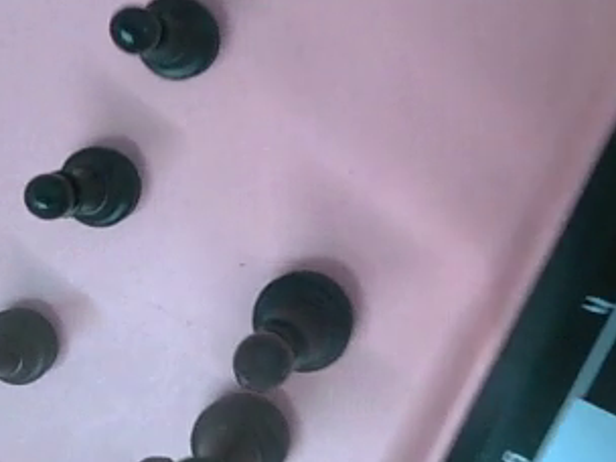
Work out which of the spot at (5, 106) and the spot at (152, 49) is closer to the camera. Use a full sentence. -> Of the two, the spot at (5, 106) and the spot at (152, 49), the one nearest the camera is the spot at (152, 49).
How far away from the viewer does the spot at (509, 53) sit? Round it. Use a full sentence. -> Measured from the camera, the spot at (509, 53) is 14 centimetres away.
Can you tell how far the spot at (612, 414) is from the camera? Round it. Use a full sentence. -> The range from the camera to the spot at (612, 414) is 13 centimetres.
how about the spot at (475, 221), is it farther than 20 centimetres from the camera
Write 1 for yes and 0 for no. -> 0
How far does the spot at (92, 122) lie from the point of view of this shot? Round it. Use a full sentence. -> The distance from the camera to the spot at (92, 122) is 16 centimetres.
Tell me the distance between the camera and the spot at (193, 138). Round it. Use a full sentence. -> The z-distance from the camera to the spot at (193, 138) is 16 centimetres.
